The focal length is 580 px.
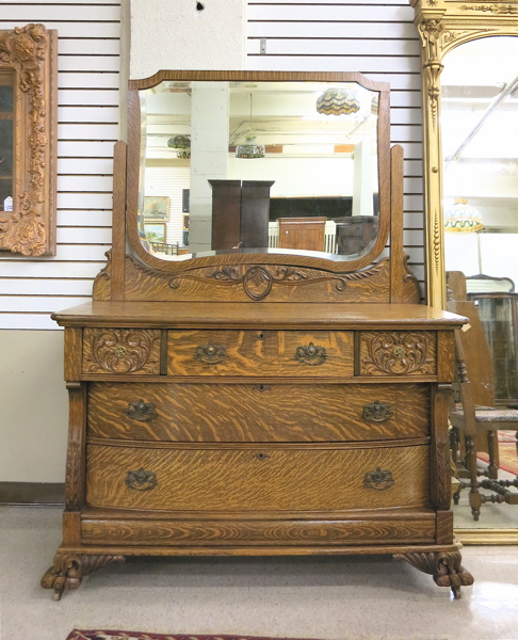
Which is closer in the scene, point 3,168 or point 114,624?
point 114,624

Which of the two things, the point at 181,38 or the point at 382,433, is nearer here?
the point at 382,433

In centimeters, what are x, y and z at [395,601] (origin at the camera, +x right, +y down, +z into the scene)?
(52, 106, 219)

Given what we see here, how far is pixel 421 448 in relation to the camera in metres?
2.24

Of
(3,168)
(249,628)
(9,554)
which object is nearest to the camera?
(249,628)

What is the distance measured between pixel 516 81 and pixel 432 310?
53.3 inches

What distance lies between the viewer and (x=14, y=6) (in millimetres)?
2992

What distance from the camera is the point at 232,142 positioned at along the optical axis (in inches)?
110

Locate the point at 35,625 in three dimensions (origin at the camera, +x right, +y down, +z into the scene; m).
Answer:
(-0.77, 1.06, 2.00)

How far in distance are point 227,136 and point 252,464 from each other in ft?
5.13

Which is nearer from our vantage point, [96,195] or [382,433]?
[382,433]

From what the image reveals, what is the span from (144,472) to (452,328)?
1.29 meters

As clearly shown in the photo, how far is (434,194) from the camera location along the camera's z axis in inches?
113

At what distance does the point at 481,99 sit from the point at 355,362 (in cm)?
164

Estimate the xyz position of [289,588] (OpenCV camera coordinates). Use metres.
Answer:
(0.12, 1.05, 2.27)

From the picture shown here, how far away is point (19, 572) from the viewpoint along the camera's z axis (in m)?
2.37

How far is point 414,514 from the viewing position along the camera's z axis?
2.19 m

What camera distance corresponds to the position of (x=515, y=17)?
288 centimetres

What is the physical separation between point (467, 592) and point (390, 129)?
2.16 metres

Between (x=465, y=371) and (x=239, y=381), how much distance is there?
126 cm

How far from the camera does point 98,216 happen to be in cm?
302

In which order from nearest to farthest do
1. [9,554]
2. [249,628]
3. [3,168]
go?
[249,628] < [9,554] < [3,168]

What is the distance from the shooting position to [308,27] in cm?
298
